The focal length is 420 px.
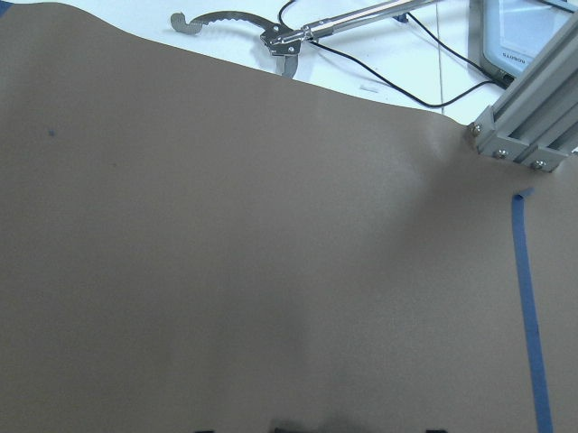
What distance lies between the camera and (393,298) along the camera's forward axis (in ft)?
0.84

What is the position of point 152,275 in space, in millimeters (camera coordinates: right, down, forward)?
(-76, 31, 233)

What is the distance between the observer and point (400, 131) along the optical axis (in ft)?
1.06

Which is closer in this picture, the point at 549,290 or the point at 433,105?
the point at 549,290

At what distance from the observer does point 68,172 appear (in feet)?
0.82

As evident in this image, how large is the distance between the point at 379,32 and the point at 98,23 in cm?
37.2

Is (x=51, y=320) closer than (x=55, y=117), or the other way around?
(x=51, y=320)

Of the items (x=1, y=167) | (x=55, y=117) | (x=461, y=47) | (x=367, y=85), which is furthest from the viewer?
(x=461, y=47)

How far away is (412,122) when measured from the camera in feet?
1.09

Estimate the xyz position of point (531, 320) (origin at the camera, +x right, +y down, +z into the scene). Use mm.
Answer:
(155, 65, 269)

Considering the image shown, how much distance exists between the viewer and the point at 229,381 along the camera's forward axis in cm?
21.6

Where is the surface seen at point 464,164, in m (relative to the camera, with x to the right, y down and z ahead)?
(0.134, -0.042, 0.321)

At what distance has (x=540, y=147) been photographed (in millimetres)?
310

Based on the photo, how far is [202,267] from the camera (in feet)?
0.79

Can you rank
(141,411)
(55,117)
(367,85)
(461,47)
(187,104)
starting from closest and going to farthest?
(141,411) < (55,117) < (187,104) < (367,85) < (461,47)

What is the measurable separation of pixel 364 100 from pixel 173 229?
0.600ft

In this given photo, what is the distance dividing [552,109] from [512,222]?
8.1 cm

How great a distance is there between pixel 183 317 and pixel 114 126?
13.6 centimetres

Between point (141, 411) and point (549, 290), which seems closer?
point (141, 411)

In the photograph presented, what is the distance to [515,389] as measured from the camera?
245mm

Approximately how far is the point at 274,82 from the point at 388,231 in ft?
0.47

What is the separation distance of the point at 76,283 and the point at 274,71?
0.34 metres

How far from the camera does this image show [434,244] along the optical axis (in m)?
0.28
